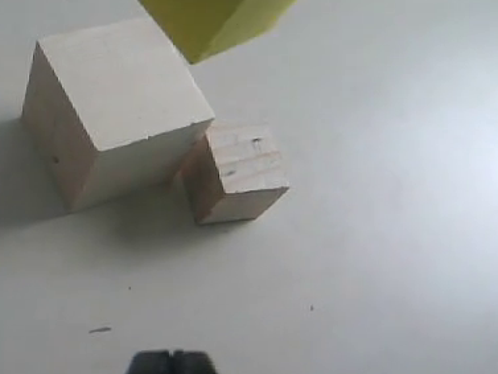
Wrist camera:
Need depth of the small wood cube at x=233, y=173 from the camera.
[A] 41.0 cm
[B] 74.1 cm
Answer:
[A] 41.0 cm
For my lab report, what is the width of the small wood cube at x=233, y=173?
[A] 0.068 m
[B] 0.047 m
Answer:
[A] 0.068 m
